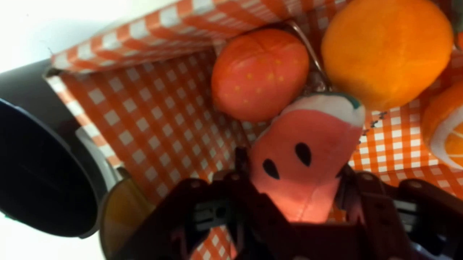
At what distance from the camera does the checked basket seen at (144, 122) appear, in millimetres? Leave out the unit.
123
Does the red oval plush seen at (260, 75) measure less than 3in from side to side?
yes
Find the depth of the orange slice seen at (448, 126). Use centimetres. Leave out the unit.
13.2
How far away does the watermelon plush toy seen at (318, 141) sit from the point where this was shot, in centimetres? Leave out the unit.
12.3
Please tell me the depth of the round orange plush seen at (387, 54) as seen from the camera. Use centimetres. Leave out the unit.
11.6
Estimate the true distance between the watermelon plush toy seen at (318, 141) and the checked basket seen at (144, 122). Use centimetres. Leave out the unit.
8.1
